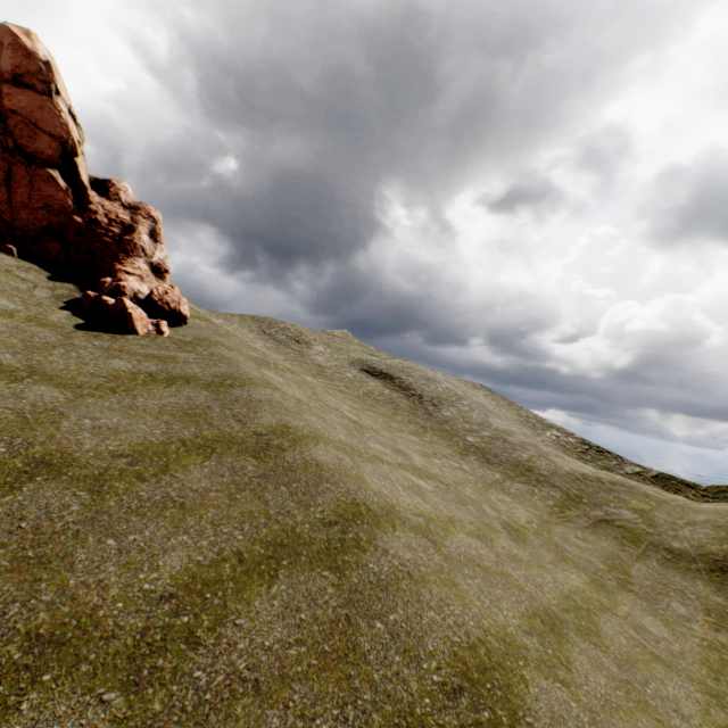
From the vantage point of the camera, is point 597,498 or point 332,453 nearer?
point 332,453

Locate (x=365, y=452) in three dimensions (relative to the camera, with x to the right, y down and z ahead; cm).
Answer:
(6, 295, 1219)

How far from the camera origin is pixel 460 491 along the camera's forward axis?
15.3 m

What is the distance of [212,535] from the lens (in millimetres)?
6191

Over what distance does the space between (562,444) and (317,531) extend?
42639 mm

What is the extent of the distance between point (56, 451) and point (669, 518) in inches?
978

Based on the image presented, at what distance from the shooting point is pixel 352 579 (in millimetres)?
6184

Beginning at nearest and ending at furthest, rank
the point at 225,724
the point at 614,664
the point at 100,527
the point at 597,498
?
the point at 225,724 < the point at 100,527 < the point at 614,664 < the point at 597,498

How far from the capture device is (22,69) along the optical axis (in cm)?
1269

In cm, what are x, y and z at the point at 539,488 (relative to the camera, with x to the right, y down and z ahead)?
(980, 695, 2030)

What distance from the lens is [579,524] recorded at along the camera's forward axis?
1766 cm

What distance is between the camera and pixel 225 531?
20.8ft

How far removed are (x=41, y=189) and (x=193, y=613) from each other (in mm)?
16484

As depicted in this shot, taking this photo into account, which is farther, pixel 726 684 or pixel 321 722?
pixel 726 684

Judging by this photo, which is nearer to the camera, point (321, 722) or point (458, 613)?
point (321, 722)

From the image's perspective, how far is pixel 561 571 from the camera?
484 inches

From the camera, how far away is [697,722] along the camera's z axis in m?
7.60

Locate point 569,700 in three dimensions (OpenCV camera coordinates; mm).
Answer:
(3393, 5555, 6016)

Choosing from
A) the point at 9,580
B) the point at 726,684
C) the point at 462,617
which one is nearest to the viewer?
the point at 9,580

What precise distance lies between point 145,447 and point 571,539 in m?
16.6

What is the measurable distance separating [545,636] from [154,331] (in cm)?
1399

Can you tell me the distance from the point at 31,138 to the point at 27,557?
50.5ft

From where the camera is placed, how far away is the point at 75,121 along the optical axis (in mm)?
15234
